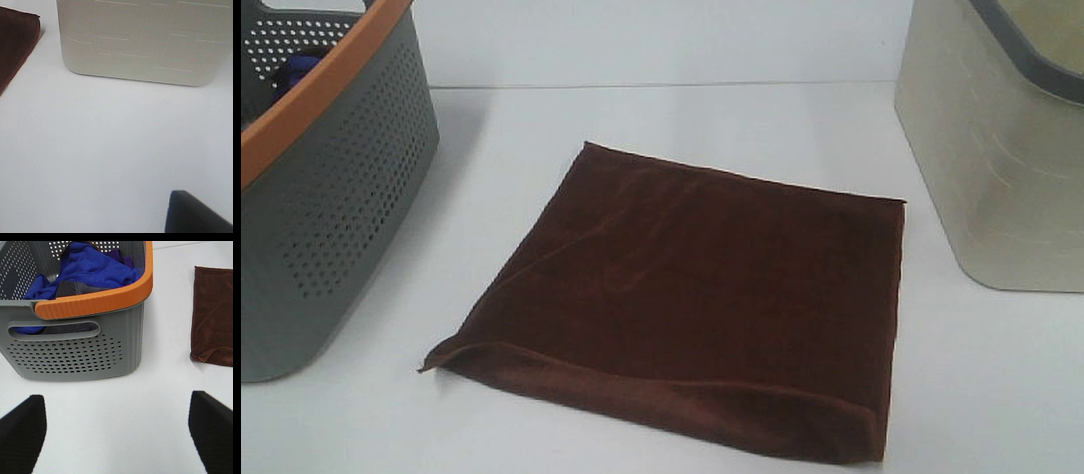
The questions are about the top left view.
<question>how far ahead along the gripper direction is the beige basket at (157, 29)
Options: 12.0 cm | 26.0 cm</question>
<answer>26.0 cm</answer>
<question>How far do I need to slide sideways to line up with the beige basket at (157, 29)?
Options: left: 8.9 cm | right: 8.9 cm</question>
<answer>right: 8.9 cm</answer>
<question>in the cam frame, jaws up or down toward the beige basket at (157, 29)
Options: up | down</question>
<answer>up</answer>
